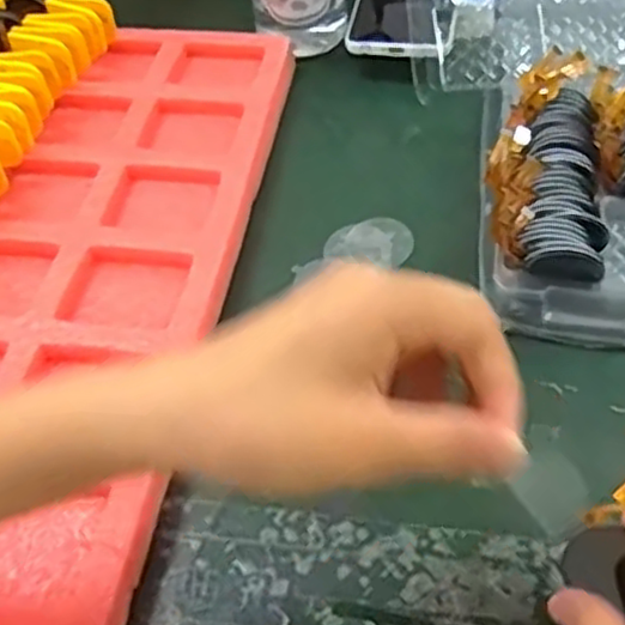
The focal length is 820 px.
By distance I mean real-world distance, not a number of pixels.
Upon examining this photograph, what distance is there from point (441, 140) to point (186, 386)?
36.6cm

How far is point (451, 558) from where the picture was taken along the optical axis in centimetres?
37.6

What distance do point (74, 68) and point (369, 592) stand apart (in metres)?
0.395

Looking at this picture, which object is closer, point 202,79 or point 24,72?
point 24,72

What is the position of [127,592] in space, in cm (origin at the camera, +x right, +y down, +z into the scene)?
(-7.8, 11.8, 36.9)

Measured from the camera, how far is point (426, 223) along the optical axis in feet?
1.666

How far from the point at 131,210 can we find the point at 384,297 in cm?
29.2

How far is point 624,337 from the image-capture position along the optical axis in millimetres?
430

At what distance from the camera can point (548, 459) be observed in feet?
1.321

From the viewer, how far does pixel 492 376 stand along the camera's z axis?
0.265m

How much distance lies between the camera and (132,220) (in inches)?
19.52

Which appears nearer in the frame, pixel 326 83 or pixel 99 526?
pixel 99 526

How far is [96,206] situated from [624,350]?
1.042 ft

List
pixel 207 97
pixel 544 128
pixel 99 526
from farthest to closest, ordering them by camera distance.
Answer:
1. pixel 207 97
2. pixel 544 128
3. pixel 99 526

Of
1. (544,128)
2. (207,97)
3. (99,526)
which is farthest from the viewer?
(207,97)

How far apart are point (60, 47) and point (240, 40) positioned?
0.425 ft

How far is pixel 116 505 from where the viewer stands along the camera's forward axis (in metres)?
0.378

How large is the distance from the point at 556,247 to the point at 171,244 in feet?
0.712

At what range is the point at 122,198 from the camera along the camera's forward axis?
1.670 feet

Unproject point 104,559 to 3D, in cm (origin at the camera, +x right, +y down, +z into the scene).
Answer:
(-8.6, 10.3, 36.2)

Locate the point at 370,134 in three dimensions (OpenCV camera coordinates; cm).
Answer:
(4.0, -12.4, 55.7)

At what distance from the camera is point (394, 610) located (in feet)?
1.200

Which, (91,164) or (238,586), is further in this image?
(91,164)
